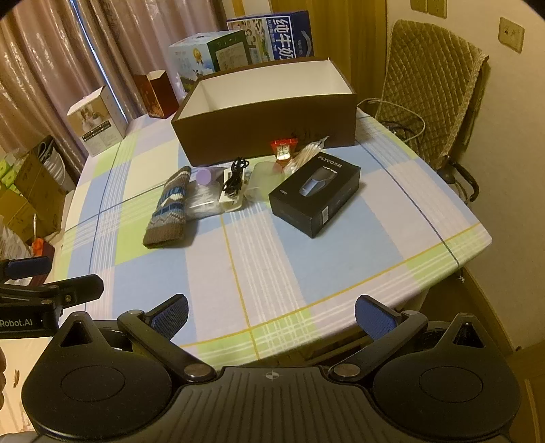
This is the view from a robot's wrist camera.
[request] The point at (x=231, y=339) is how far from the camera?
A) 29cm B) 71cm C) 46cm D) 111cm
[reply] A
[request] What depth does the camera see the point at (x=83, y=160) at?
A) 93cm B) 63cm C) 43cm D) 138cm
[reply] D
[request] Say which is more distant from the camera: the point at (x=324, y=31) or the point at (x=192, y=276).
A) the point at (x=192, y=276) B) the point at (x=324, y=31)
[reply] B
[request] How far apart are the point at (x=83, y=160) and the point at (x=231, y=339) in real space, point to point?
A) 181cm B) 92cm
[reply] A
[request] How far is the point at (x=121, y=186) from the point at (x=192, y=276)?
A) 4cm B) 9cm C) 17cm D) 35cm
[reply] D
